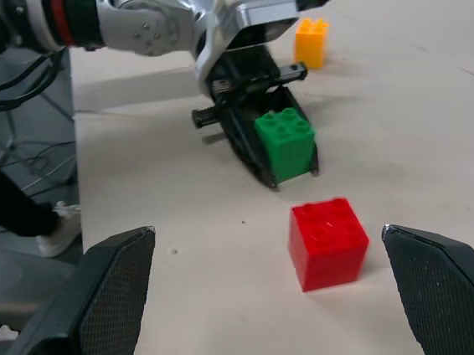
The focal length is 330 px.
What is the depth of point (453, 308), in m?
0.07
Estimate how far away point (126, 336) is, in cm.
7.4
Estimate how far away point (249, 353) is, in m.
0.15
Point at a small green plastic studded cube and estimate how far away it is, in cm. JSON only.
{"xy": [285, 133], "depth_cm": 21.5}
